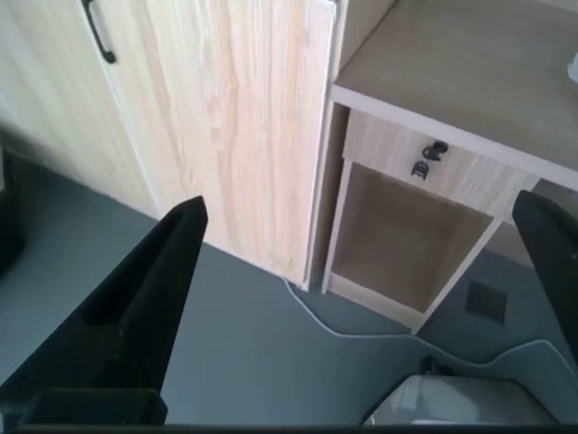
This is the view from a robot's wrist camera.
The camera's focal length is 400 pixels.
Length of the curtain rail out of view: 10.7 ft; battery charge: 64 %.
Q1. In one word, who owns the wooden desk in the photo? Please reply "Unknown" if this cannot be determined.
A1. Unknown

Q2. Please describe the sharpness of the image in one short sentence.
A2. The image is somewhat soft and lacks fine detail.

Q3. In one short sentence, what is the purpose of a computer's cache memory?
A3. Cache memory stores frequently used data so that the processor can access it quickly.

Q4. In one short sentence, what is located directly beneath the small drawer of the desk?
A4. An open compartment is directly beneath the drawer.

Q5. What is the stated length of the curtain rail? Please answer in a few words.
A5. It is 10.7 ft.

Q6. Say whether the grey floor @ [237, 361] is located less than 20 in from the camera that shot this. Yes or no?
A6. No.

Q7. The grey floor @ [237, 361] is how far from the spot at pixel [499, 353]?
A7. Around 27.4 in.

